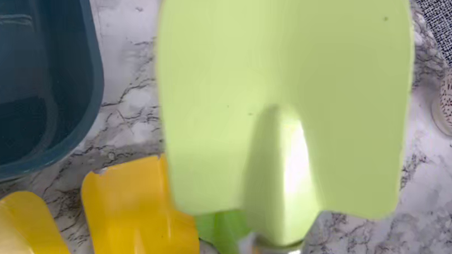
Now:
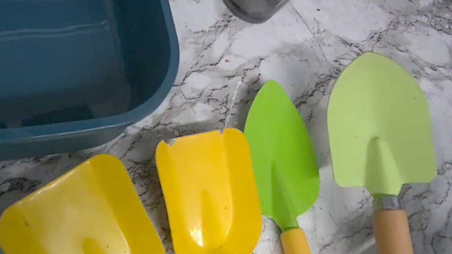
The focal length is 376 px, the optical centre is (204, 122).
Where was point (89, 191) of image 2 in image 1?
[4, 233]
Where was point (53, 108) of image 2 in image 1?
out of view
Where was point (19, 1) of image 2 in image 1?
out of view
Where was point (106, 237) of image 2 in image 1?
out of view
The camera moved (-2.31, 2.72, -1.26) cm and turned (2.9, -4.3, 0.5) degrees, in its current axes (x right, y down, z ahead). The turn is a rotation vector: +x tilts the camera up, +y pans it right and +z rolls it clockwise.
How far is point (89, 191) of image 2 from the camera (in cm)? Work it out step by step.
Match in image 1: (4, 233)
Lens distortion: small, but non-square pixels can throw off triangulation
Depth ≈ 20.7 cm
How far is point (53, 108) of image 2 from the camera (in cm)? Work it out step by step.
Match in image 1: out of view, so can't triangulate
Depth ≈ 23.1 cm
